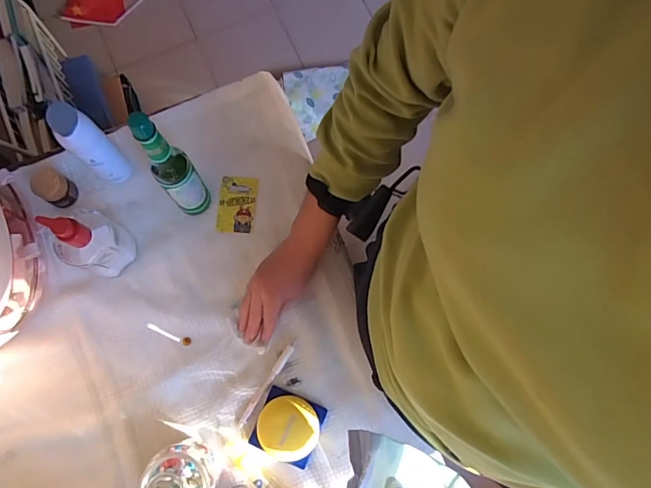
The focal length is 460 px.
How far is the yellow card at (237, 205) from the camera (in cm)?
66.7
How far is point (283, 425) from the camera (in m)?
0.580
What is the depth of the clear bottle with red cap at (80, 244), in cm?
58.0
